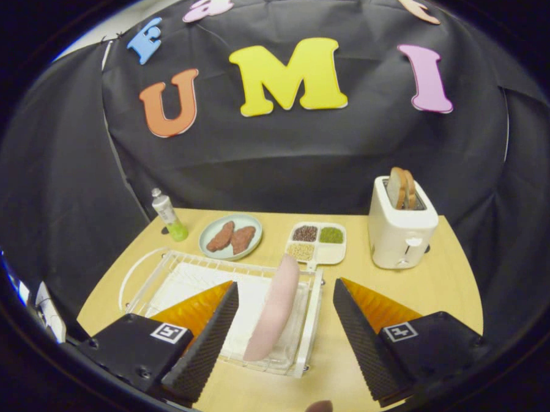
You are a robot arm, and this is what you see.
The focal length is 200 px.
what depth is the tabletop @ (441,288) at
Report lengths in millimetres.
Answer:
From the viewpoint of this photo, the tabletop @ (441,288) is 286 mm away.
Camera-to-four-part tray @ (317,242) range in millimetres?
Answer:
In camera coordinates, the four-part tray @ (317,242) has a depth of 506 mm.
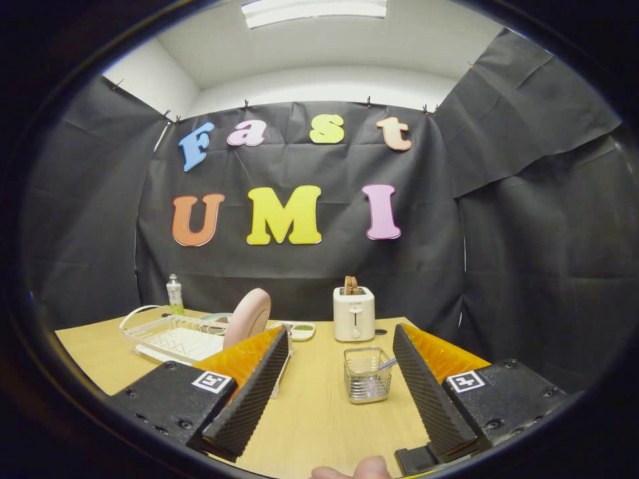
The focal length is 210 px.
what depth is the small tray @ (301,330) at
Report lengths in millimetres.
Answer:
From the viewpoint of this photo, the small tray @ (301,330) is 634 mm away.
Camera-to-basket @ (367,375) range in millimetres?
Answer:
In camera coordinates, the basket @ (367,375) has a depth of 262 mm.
